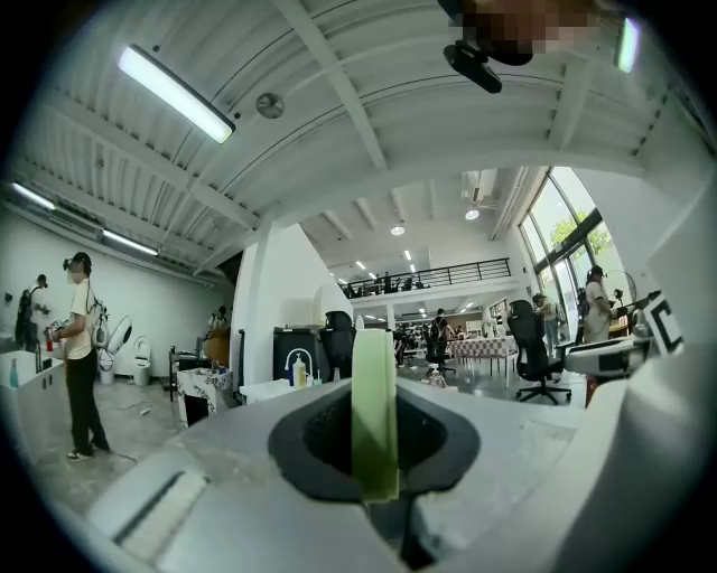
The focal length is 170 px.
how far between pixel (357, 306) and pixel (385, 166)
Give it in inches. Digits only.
252.0
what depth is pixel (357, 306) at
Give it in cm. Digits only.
744.5
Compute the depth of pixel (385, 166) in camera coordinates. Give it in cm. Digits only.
131.7
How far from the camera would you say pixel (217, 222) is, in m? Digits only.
2.025
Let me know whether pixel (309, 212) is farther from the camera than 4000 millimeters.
no
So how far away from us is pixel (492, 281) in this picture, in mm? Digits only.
5558
